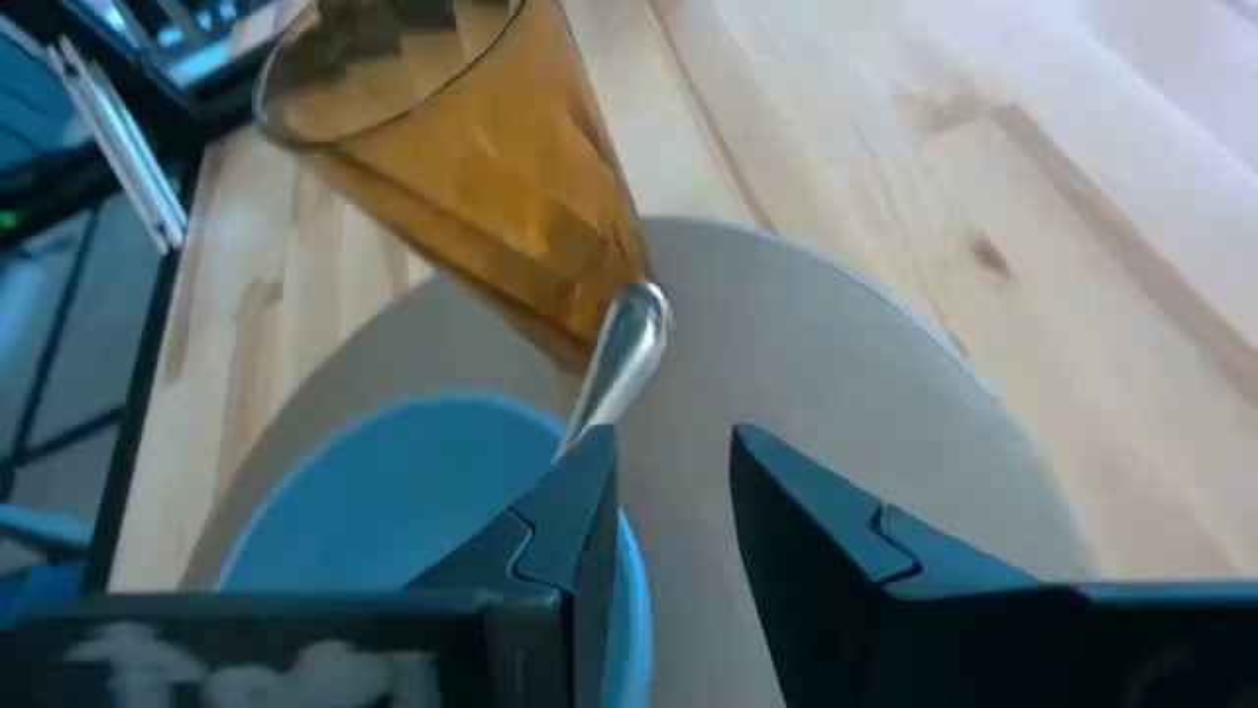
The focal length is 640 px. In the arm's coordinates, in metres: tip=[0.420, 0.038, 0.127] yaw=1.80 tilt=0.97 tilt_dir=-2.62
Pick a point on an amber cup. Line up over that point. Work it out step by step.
Amber cup: at (421, 117)
Spot straight below the gripper: (812, 599)
Error right in the image ≈ -0.051 m
Error up in the image ≈ 0.081 m
Image right, in the arm's axes = (cos(yaw), sin(yaw)) = (cos(1.80), sin(1.80)) = (-0.227, 0.974)
Image up, in the arm's axes = (-sin(yaw), cos(yaw)) = (-0.974, -0.227)
Move = error right * image right + error up * image up = -0.051 * (-0.227, 0.974) + 0.081 * (-0.974, -0.227) = (-0.067, -0.068) m
Target = tip + move = (0.420, 0.038) + (-0.067, -0.068) = (0.353, -0.030) m
Distance to move = sqrt((-0.067)^2 + (-0.068)^2) = 0.095 m
Already lined up (within 0.02 m)? 0.095 >= 0.02, so no
